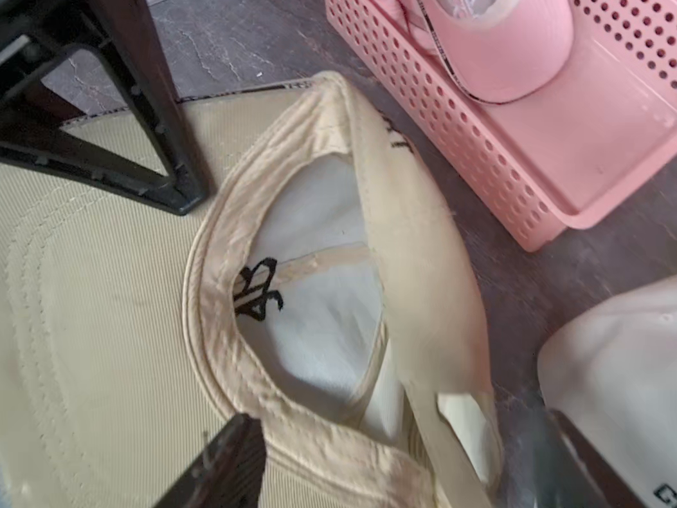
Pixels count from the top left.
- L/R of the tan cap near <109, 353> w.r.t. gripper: left
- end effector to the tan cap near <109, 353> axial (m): 0.063
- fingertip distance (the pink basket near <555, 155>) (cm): 36.4
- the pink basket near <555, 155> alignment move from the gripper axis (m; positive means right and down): 0.154, 0.068
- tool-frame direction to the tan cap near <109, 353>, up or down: down
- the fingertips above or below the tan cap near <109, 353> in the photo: below
